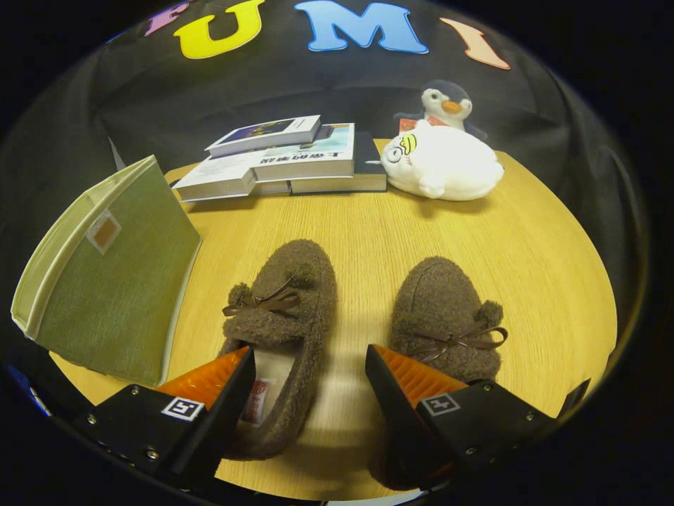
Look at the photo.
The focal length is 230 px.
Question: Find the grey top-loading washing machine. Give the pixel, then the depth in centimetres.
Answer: I don't see the grey top-loading washing machine anywhere in the frame.

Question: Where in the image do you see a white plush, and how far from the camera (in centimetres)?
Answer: (445, 165), 27.3 cm

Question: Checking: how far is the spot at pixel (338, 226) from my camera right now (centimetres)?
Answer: 31.0 cm

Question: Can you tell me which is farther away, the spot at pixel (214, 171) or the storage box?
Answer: the spot at pixel (214, 171)

